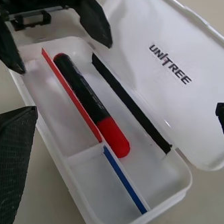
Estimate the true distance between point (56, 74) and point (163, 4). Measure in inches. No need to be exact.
5
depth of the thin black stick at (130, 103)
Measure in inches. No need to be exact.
10
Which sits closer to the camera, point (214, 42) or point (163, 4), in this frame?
point (214, 42)
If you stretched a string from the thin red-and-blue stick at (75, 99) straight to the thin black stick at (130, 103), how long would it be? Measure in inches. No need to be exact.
2
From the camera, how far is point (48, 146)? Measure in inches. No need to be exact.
8
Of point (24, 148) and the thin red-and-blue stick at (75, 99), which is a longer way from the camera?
thin red-and-blue stick at (75, 99)
